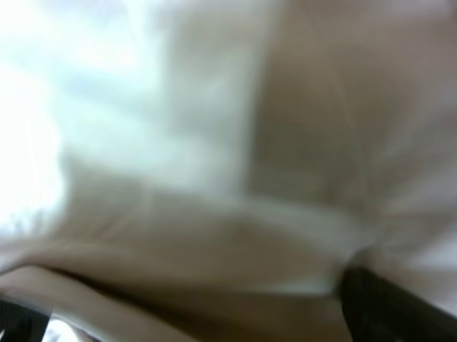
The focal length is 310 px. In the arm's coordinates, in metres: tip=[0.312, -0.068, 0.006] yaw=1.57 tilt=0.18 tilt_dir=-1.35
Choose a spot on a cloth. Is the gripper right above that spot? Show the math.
Cloth: pixel (182, 146)
Spot straight below the gripper: (200, 265)
Gap right in the picture ≈ -0.007 m
Gap up in the picture ≈ 0.039 m
Picture right, in the arm's axes = (cos(yaw), sin(yaw)) = (cos(1.57), sin(1.57)) = (0.001, 1.000)
Picture up, in the arm's axes = (-sin(yaw), cos(yaw)) = (-1.000, 0.001)
Move = gap right × picture right + gap up × picture up = -0.007 × (0.001, 1.000) + 0.039 × (-1.000, 0.001) = (-0.039, -0.007) m
Goal = tip + move = (0.312, -0.068) + (-0.039, -0.007) = (0.273, -0.075) m
Length of the move = √((-0.039)² + (-0.007)²) = 0.040 m
Lined up (within 0.02 m)? 0.040 ≥ 0.02, so no
